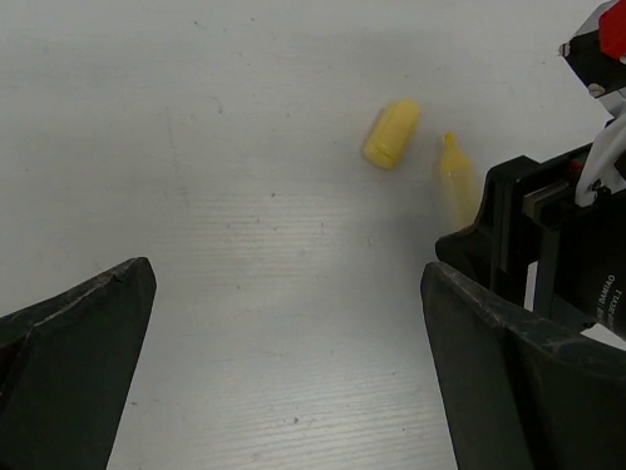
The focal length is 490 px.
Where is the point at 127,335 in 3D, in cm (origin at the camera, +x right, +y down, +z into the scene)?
(-5.0, 2.7, 13.2)

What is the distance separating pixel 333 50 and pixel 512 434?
29.1 centimetres

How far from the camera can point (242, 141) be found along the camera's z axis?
0.310 m

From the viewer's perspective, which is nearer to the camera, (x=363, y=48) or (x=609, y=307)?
(x=609, y=307)

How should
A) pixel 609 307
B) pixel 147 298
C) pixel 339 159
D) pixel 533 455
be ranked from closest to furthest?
pixel 533 455 < pixel 147 298 < pixel 609 307 < pixel 339 159

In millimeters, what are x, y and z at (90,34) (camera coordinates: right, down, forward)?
(-138, -124, 296)

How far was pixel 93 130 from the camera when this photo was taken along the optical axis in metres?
0.291

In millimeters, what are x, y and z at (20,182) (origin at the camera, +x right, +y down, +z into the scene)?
(-169, -31, 279)

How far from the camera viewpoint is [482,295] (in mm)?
112

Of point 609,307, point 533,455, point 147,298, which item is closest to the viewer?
point 533,455

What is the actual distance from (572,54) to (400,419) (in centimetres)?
22.9

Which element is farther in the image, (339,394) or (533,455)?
(339,394)

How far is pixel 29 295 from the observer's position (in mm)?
275

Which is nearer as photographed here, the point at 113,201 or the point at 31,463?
the point at 31,463

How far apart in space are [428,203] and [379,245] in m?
0.045

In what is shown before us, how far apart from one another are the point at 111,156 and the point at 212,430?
173 mm

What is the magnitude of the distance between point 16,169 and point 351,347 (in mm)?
227

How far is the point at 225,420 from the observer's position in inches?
11.48

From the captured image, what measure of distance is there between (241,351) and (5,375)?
0.735 feet

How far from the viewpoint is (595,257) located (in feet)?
0.662

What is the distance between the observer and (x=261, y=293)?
0.995 feet

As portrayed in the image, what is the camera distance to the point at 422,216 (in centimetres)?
33.1

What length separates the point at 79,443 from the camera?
0.345 feet
